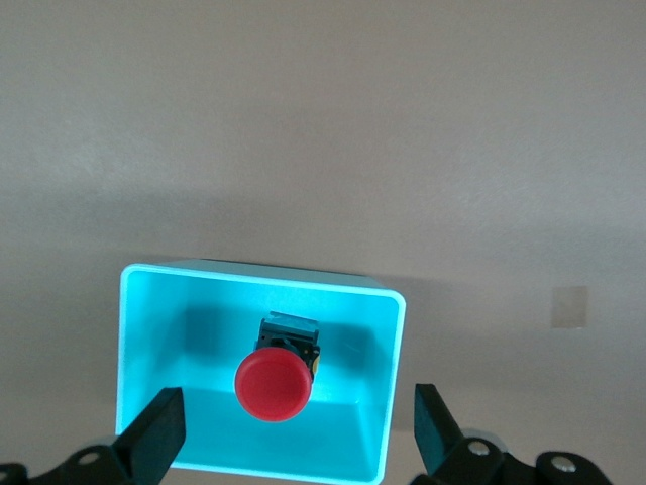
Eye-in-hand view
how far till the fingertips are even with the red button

Along the gripper's pointing direction, the red button lies ahead of the fingertips by 2.4 cm.

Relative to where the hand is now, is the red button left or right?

In the photo, the red button is found to the left of the gripper.

